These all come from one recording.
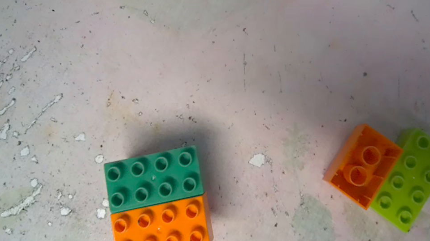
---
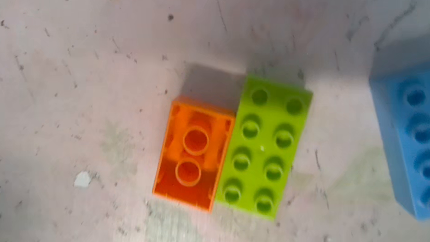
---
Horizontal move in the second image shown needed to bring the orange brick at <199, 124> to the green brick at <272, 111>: right.
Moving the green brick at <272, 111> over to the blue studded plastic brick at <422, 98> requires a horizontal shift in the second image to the right.
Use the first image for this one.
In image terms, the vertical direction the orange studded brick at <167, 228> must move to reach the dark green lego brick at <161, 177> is up.
